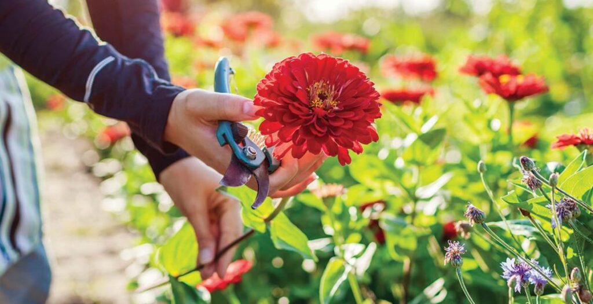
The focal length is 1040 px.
Need the closer of point (138, 1) and point (70, 30) to the camera. Answer: Closer: point (70, 30)
What distance separates the pruning shears from the camera, in meters? Answer: Its depth is about 1.3 meters.
Let me know the depth of point (384, 197). (Unit: meters) Answer: It's about 1.8 meters away.
